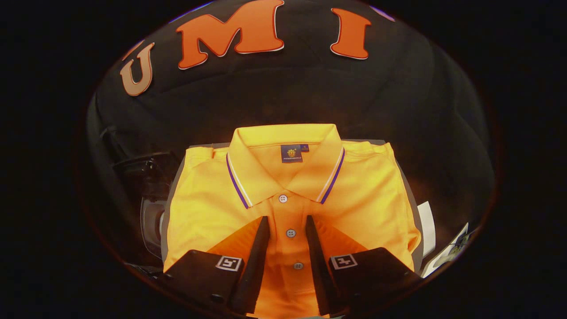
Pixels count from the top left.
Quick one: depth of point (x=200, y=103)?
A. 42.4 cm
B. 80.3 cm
A
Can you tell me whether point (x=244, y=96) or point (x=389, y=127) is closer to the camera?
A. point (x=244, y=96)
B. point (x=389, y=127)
A
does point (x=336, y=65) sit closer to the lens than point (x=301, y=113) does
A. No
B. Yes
B
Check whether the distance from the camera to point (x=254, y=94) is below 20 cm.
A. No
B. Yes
A
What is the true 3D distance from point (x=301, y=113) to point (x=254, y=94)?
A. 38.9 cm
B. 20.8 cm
B
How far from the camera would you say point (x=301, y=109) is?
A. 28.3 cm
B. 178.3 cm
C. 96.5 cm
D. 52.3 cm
D
